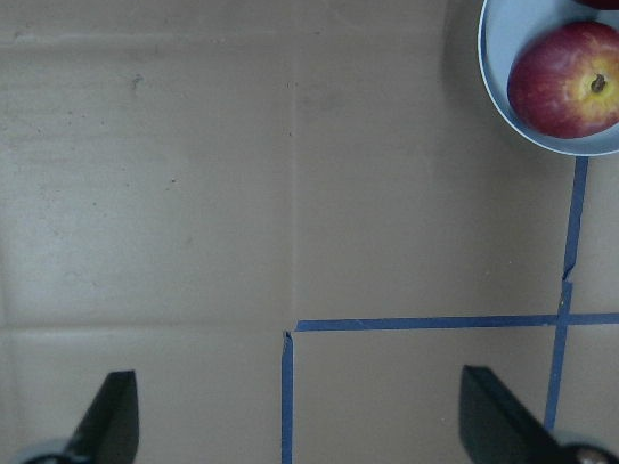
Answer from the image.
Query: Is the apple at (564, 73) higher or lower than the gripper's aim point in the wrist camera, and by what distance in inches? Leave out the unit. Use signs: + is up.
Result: +4.6
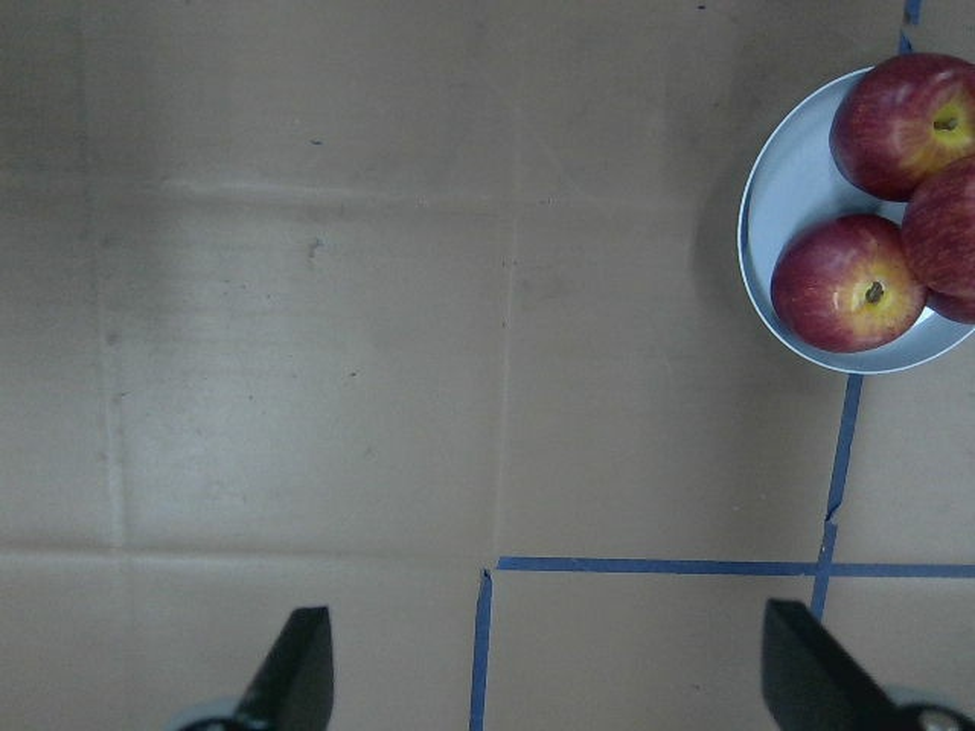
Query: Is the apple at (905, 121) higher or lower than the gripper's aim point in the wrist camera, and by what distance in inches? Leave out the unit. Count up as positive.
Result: +6.5
